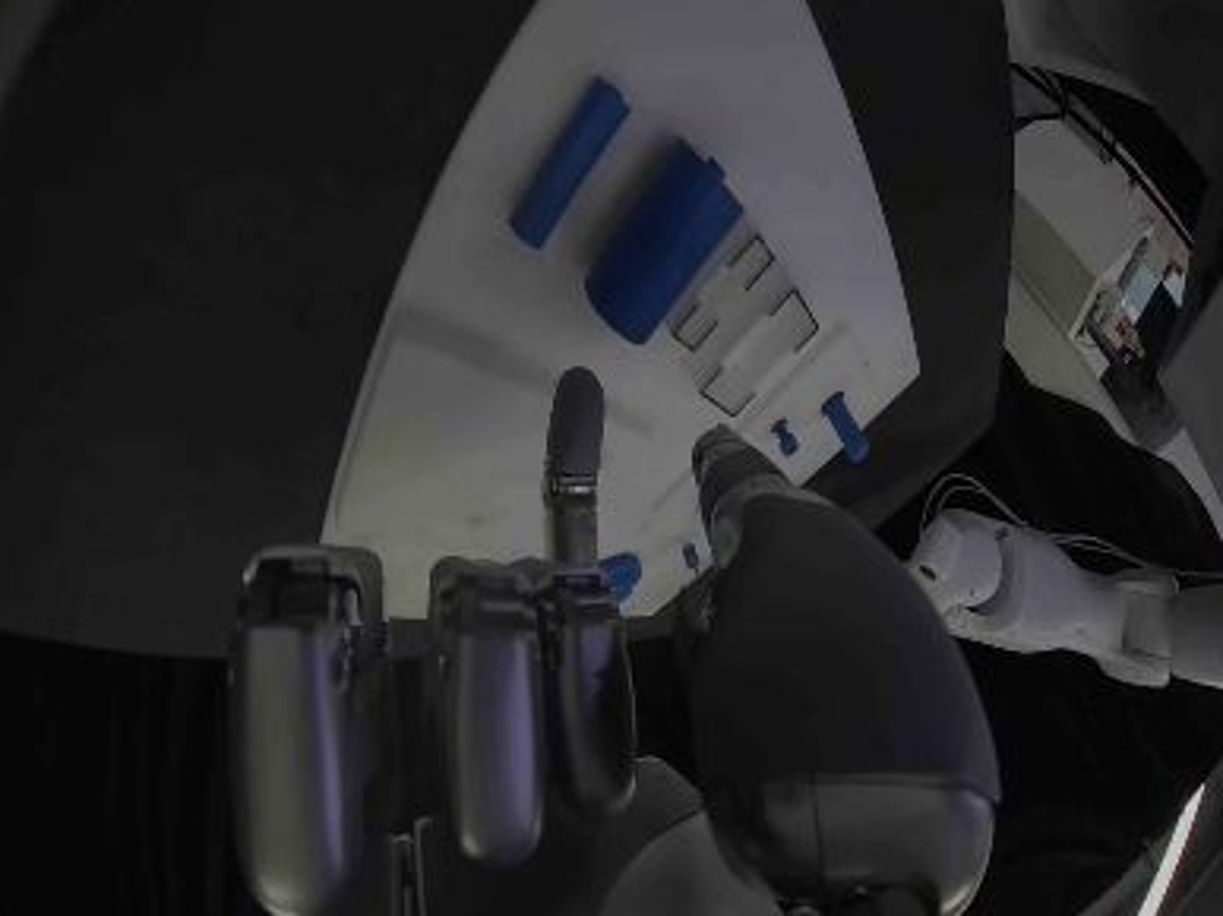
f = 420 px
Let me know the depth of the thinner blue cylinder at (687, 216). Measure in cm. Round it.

13 cm

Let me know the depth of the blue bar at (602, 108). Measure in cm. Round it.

11 cm

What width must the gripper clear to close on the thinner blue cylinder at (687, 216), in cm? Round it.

3 cm

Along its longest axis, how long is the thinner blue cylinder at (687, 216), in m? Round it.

0.06 m

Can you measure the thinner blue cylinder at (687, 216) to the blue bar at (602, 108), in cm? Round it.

4 cm

